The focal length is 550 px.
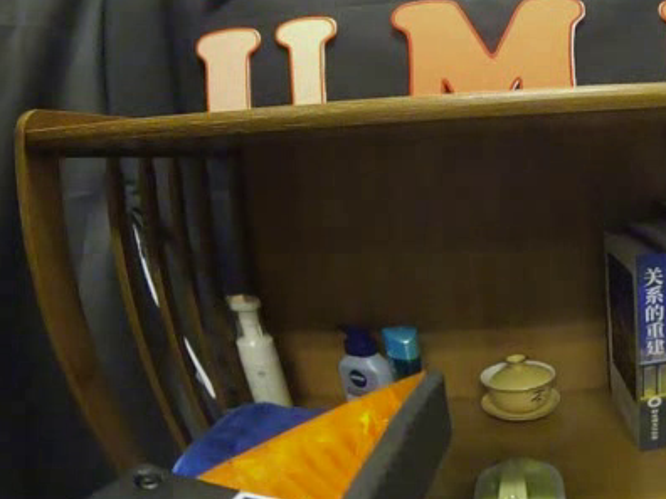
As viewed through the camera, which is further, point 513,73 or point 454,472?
point 513,73

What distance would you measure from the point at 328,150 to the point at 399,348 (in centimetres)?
28.5

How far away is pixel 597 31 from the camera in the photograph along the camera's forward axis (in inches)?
32.98

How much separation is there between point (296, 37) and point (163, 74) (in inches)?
13.53

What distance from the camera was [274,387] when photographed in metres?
0.664

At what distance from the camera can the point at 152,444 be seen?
49.61 inches

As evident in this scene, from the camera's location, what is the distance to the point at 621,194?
581 millimetres

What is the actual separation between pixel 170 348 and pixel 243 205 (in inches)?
9.91

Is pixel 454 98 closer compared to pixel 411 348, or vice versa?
pixel 454 98

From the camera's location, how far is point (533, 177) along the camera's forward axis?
611 millimetres

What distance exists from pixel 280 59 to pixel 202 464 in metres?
0.857

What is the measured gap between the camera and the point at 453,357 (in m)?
0.690

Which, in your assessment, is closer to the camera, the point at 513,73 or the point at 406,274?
the point at 406,274

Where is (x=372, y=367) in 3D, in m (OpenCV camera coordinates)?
(0.037, 0.156, 0.634)

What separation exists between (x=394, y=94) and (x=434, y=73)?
8.8 cm

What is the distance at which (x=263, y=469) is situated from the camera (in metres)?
0.113

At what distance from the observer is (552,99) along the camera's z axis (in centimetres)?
25.0

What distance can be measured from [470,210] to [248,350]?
1.091 ft

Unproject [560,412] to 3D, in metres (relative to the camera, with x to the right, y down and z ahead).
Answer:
(0.253, 0.237, 0.605)

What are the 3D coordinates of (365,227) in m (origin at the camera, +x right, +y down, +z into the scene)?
(0.041, -0.031, 0.687)

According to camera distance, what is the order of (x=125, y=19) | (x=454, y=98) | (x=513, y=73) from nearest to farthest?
(x=454, y=98)
(x=513, y=73)
(x=125, y=19)

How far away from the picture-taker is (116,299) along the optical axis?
48.14 inches

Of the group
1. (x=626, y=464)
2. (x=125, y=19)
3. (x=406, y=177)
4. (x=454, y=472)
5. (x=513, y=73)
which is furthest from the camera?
(x=125, y=19)
